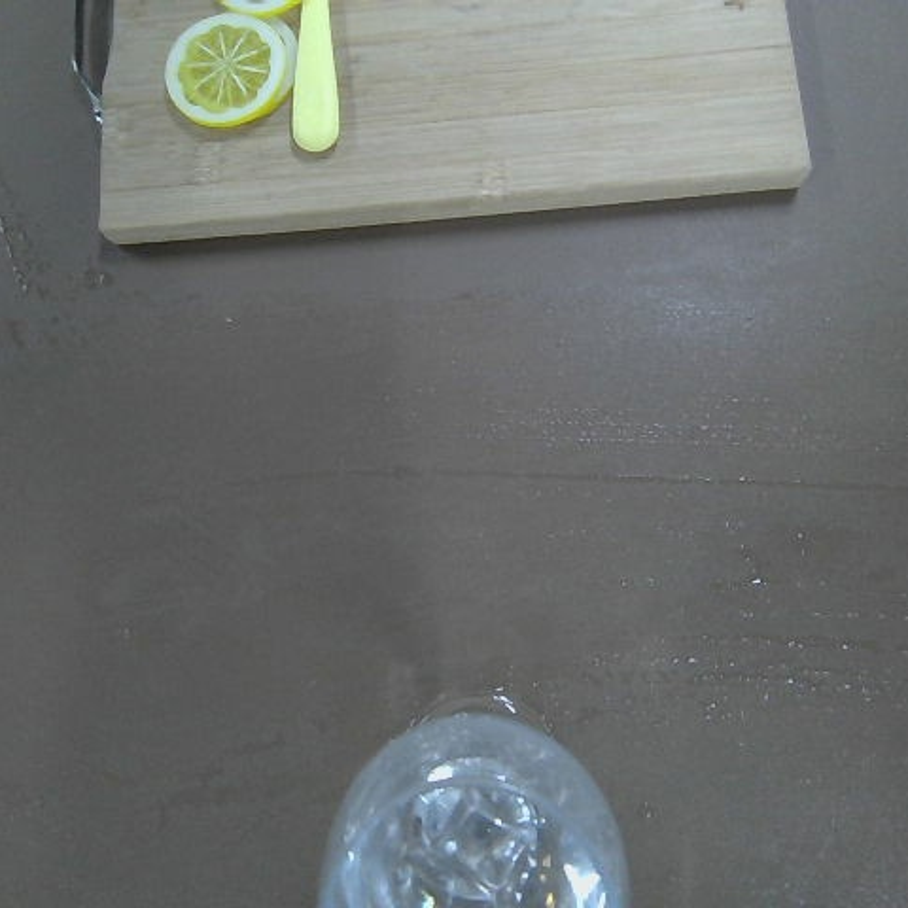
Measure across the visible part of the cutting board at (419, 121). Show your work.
True size ≈ 32.7 cm
Endpoints: (104, 121), (801, 121)
Size in pixels = 801 - 104 = 697 px
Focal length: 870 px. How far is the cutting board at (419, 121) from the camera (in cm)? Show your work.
Depth = focal length * true size / size in pixels = 870 * 32.7 / 697 = 40.8 cm
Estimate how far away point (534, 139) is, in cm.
40.6
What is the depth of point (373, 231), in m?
0.42
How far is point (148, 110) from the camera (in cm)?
42.2
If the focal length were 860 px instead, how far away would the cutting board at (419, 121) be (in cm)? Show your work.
Depth = focal length * true size / size in pixels = 860 * 32.7 / 697 = 40.3 cm
